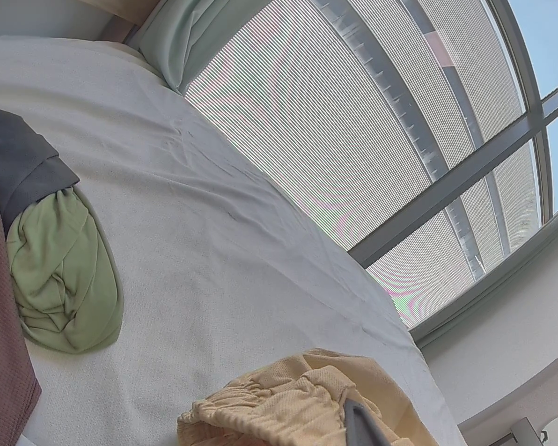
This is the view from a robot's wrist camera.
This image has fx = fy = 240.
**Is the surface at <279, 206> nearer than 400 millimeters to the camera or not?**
No.

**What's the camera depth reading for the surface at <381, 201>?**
1384 millimeters.

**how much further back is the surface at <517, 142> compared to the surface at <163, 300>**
814 millimeters.

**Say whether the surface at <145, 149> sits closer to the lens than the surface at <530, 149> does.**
Yes.

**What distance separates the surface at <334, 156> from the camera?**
1227 millimeters.

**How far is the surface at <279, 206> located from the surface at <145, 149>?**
537 millimeters.

